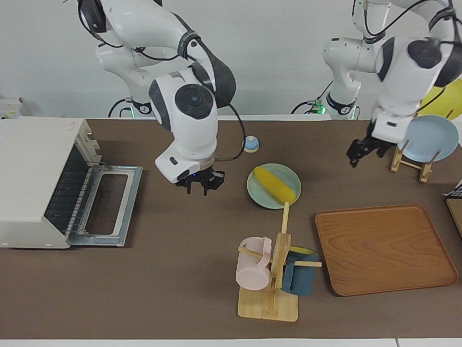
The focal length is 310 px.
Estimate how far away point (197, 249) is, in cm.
92.3
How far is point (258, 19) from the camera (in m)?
1.542
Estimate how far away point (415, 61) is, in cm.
58.5
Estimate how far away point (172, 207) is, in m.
1.007
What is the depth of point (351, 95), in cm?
125.1
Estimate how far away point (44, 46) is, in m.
1.602
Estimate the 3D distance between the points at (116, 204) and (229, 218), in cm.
37.1
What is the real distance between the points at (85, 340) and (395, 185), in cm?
104.8
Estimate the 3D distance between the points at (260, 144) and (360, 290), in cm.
60.0
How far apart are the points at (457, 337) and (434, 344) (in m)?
0.069
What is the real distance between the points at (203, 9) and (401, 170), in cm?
116.4
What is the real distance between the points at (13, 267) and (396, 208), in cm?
118.0
